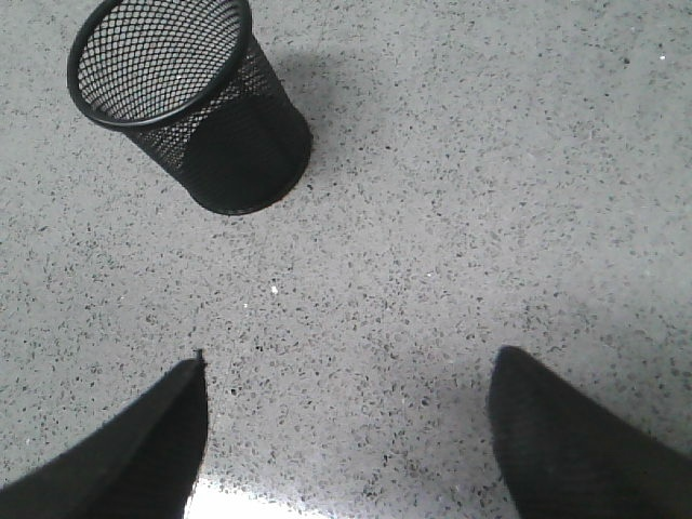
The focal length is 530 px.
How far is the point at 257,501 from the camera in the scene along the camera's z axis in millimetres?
247

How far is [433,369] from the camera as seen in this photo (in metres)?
0.250

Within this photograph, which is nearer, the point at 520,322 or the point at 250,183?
the point at 520,322

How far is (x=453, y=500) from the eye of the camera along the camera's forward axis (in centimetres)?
22.8

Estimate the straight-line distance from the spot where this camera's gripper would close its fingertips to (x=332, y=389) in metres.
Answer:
0.145

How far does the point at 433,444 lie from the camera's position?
23.8 centimetres

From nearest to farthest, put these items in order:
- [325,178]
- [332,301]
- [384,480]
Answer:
[384,480] → [332,301] → [325,178]

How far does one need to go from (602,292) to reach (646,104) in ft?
0.343

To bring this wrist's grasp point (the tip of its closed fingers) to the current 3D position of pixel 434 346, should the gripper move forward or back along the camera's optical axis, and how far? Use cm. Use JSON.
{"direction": "forward", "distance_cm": 13.6}

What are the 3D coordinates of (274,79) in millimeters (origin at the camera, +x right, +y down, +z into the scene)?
(-38, -85, 267)

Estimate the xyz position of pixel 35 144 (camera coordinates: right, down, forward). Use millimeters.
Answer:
(-218, -72, 369)

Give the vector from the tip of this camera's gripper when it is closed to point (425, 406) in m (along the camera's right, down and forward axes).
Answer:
(0.034, 0.041, 0.127)

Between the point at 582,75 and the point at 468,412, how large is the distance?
0.619ft

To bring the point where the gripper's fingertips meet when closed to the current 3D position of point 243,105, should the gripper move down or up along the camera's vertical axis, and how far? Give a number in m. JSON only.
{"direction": "up", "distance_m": 0.097}

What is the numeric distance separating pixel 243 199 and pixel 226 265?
38mm

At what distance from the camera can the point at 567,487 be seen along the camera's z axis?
0.081 m

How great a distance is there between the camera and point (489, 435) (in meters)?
0.234

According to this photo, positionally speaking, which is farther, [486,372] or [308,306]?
[308,306]

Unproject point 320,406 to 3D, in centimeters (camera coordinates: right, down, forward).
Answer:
(-1.4, 7.6, 25.6)

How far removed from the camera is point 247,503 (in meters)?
0.248

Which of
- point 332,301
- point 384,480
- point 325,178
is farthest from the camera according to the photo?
point 325,178

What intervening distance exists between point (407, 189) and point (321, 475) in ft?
0.491

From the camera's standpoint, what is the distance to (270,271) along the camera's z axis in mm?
289

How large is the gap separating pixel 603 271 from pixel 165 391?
8.44 inches

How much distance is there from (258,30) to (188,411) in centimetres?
31.7

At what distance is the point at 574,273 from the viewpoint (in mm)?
250

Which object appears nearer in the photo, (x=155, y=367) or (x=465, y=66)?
(x=155, y=367)
